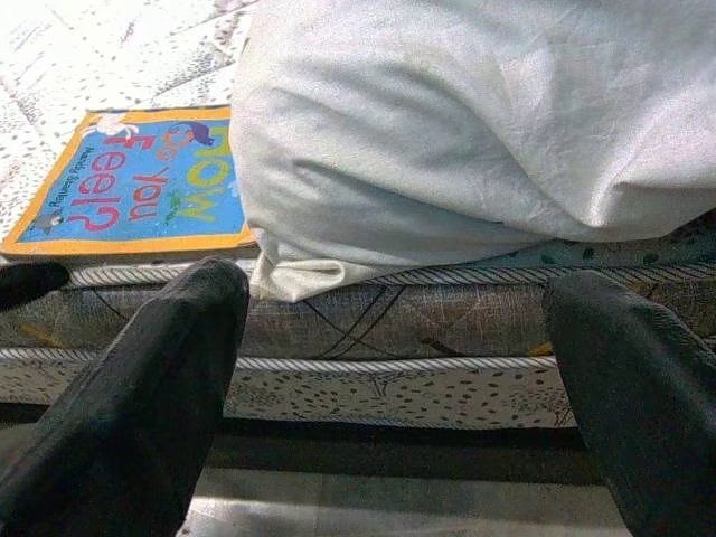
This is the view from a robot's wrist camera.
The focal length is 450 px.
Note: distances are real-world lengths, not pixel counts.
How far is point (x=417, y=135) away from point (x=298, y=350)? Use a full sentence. The 3D distance between point (x=417, y=135) and point (x=298, y=350) comes to 6.8 inches.
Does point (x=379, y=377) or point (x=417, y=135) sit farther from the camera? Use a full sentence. Between point (x=379, y=377) and point (x=417, y=135), the more distant from the lens is point (x=379, y=377).
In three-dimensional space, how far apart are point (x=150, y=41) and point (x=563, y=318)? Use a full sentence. Going straight from point (x=150, y=41) to point (x=563, y=318) covers 22.7 inches.
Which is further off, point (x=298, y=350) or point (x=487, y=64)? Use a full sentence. Depth comparison of point (x=298, y=350) and point (x=487, y=64): the farther is point (x=298, y=350).
